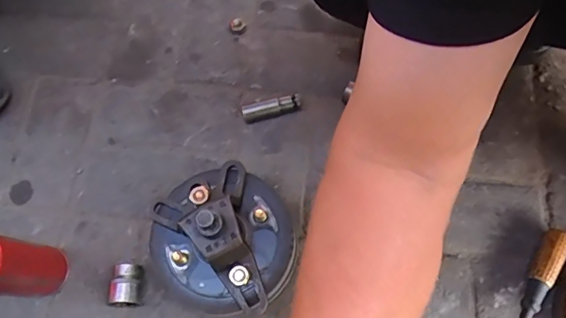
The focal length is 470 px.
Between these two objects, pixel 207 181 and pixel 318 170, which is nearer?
pixel 207 181

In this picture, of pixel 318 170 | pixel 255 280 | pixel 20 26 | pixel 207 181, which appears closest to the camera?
pixel 255 280

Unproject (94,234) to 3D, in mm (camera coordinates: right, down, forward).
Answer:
(-239, 96, 594)

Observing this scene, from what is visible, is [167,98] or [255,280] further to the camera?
[167,98]

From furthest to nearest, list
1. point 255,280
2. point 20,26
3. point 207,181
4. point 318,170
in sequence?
1. point 20,26
2. point 318,170
3. point 207,181
4. point 255,280

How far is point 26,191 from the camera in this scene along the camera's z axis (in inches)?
24.53

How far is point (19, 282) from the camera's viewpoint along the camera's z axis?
0.492 m

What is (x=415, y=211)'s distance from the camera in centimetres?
30.7

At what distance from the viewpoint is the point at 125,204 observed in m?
0.605

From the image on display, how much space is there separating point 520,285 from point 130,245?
0.472 meters

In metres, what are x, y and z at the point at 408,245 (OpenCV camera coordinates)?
(0.082, 0.056, 0.306)

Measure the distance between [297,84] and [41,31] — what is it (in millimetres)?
394

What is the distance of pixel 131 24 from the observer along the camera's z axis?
697 mm

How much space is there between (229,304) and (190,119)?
10.15 inches

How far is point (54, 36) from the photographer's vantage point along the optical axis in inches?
27.37

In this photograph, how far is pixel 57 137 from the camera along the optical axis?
64.3 cm

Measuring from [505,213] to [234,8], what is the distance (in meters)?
0.470

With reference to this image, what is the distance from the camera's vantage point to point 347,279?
30.1 centimetres

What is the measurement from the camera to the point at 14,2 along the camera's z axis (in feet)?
2.408

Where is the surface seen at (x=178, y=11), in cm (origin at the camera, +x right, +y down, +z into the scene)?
(-15.5, -21.8, 69.3)

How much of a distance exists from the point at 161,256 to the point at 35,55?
1.223 feet

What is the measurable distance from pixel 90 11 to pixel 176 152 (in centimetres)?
28.1

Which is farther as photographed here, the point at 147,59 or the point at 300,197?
the point at 147,59
